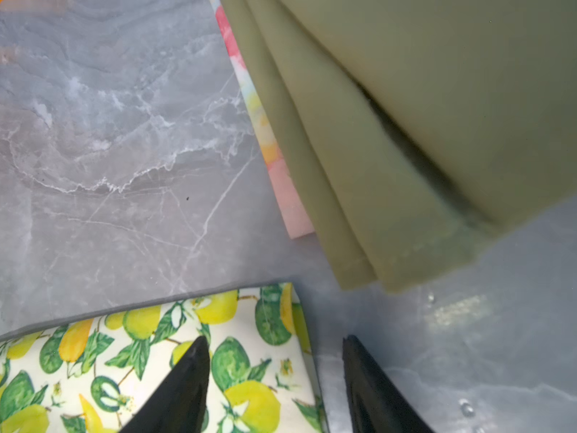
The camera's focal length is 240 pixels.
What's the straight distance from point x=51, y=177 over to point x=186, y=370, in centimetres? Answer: The Euclidean distance from point x=51, y=177 to point x=186, y=370 measures 16 cm.
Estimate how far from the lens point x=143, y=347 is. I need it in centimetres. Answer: The estimated depth of point x=143, y=347 from the camera is 12 cm.
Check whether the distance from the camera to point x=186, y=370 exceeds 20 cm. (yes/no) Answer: no
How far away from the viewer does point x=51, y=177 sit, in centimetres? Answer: The range from the camera to point x=51, y=177 is 15 cm.
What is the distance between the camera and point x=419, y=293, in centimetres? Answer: Looking through the camera, point x=419, y=293 is about 10 cm away.
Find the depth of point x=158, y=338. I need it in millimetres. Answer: From where the picture was taken, point x=158, y=338 is about 115 mm away.
